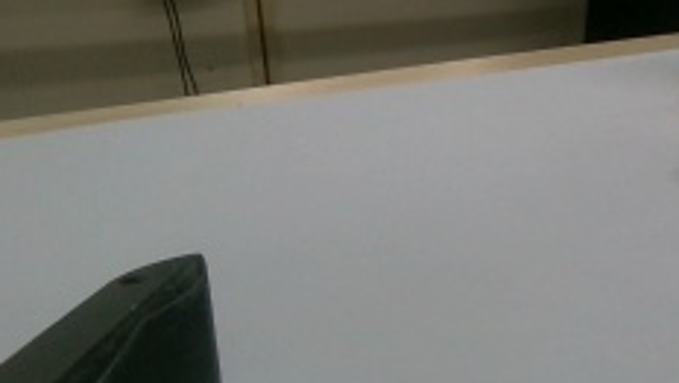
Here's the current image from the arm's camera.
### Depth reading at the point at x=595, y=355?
Approximately 236 mm.

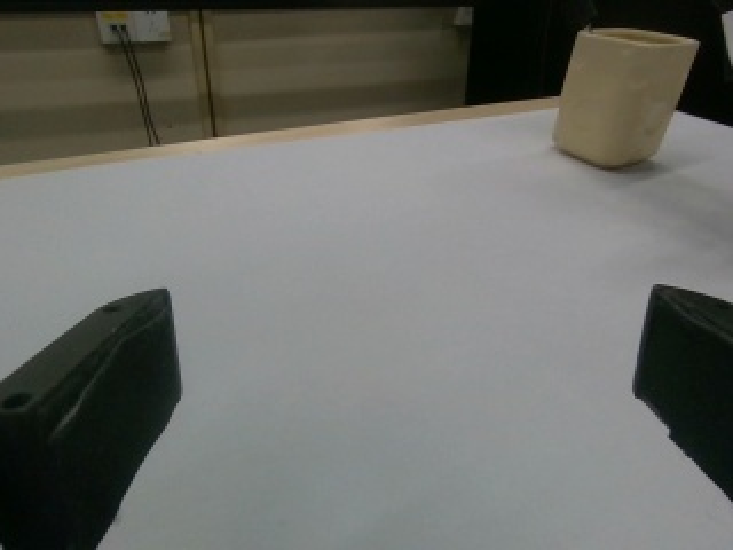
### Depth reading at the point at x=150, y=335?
Approximately 83 mm.

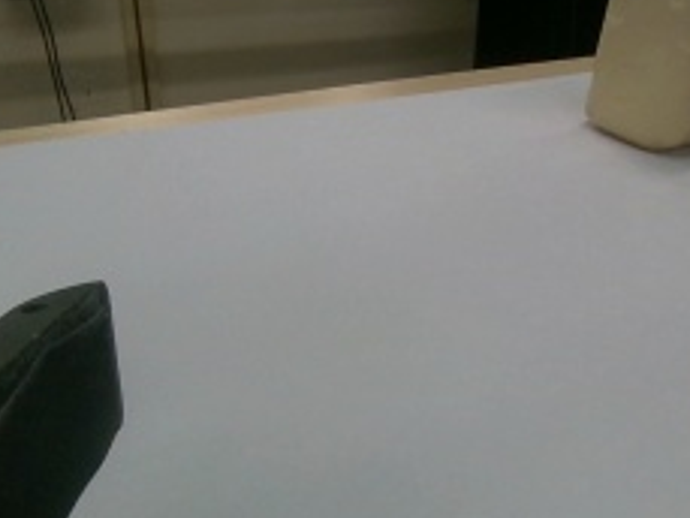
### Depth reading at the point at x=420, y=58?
Approximately 1900 mm.

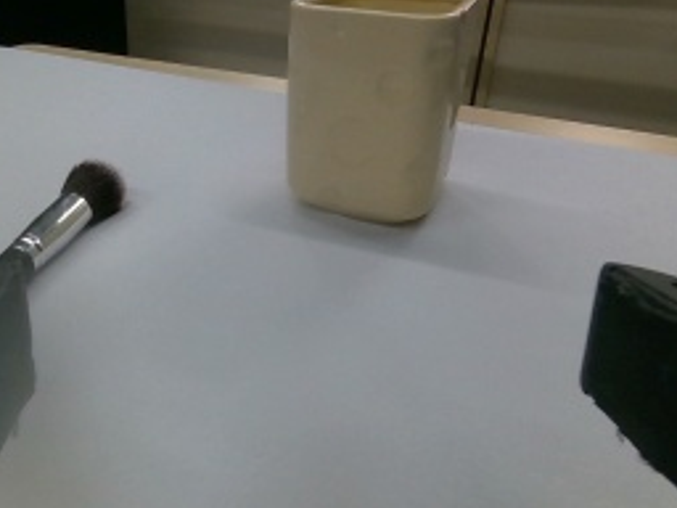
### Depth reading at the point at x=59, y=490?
Approximately 171 mm.

